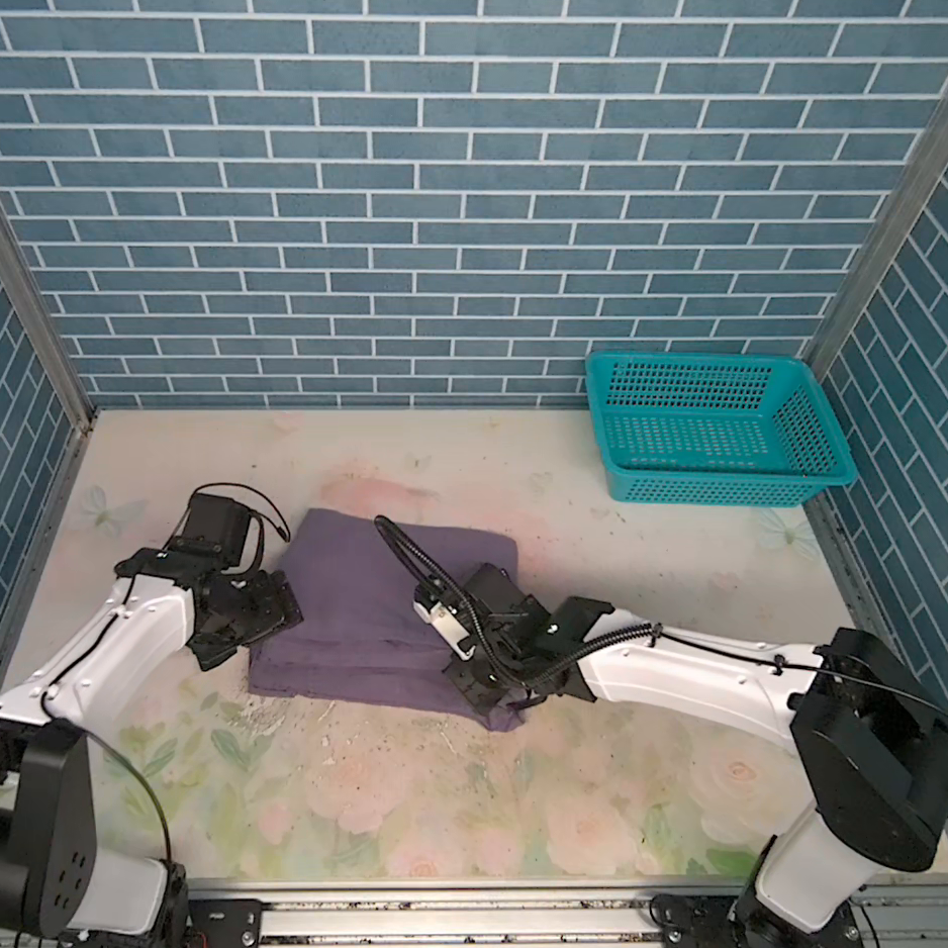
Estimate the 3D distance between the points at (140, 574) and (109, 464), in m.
0.605
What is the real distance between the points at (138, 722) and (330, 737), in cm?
23.3
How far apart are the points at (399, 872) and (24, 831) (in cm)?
47.8
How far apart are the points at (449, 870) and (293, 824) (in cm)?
17.8
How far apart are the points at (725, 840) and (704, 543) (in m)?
0.411
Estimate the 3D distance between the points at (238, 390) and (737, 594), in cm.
82.8
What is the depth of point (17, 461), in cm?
107.6
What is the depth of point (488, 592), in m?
0.684
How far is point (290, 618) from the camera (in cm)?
81.2
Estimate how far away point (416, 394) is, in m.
1.252
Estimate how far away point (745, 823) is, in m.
0.836
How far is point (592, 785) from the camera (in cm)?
85.6
